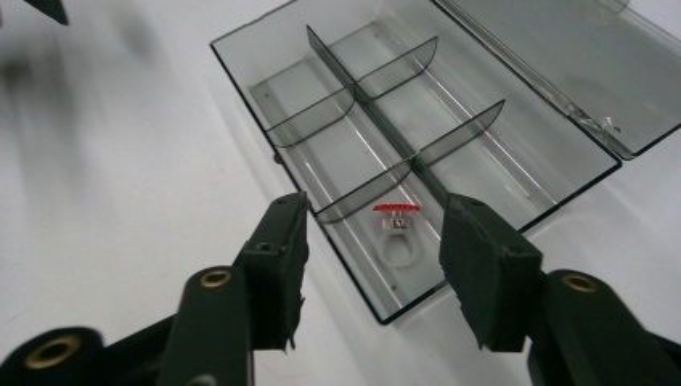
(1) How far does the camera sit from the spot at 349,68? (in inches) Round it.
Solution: 10
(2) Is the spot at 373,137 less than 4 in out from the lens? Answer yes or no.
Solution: No
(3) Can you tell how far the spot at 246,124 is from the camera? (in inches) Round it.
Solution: 9
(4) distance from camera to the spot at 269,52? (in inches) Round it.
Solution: 10
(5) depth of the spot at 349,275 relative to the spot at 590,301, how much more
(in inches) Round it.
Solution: 5
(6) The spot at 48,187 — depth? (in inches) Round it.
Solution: 9
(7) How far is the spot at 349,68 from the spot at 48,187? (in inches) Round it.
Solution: 9
